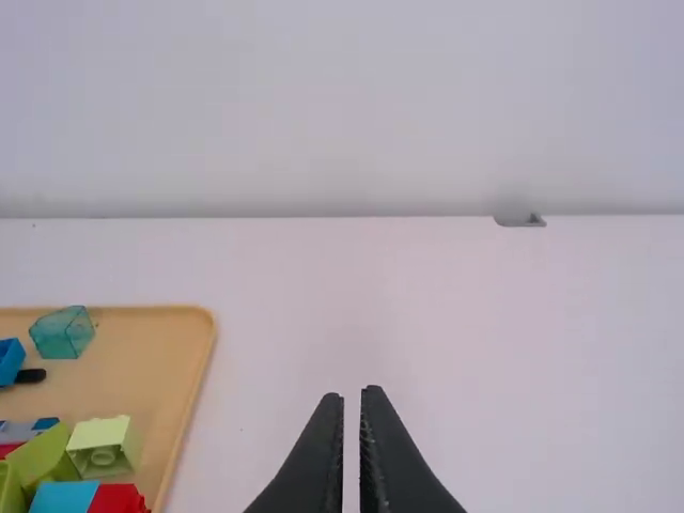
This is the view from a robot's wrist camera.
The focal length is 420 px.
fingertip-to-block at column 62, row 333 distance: 33.6 cm
